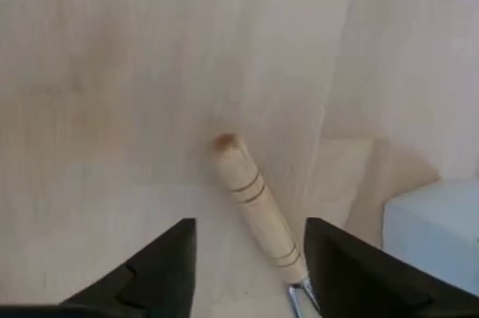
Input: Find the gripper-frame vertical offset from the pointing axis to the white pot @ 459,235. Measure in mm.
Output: 28 millimetres down
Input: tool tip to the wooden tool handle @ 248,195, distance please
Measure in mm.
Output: 66 millimetres
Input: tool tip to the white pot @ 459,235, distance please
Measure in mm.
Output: 113 millimetres
